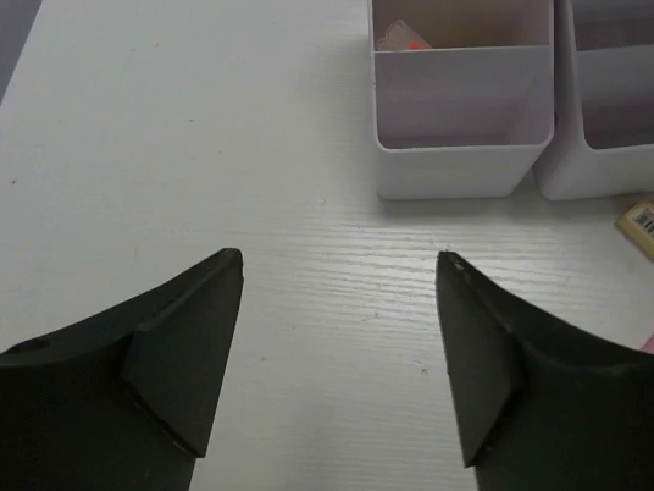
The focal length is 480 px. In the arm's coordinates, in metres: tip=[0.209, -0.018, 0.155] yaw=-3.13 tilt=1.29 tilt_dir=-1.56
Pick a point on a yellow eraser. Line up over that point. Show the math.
Yellow eraser: pixel (647, 224)
Going straight down, the gripper lands at: (345, 333)
Offset right in the picture: about 0.185 m
Offset up in the picture: about 0.062 m
Picture right, in the arm's axes = (cos(yaw), sin(yaw)) = (cos(-3.13), sin(-3.13)) = (-1.000, -0.012)
Picture up, in the arm's axes = (-sin(yaw), cos(yaw)) = (0.012, -1.000)
Move = offset right * picture right + offset up * picture up = 0.185 * (-1.000, -0.012) + 0.062 * (0.012, -1.000) = (-0.184, -0.064) m
Target = tip + move = (0.209, -0.018) + (-0.184, -0.064) = (0.025, -0.082) m
Length of the move = sqrt((-0.184)^2 + (-0.064)^2) = 0.195 m
Lined up already (within 0.02 m)? 0.195 >= 0.02, so no
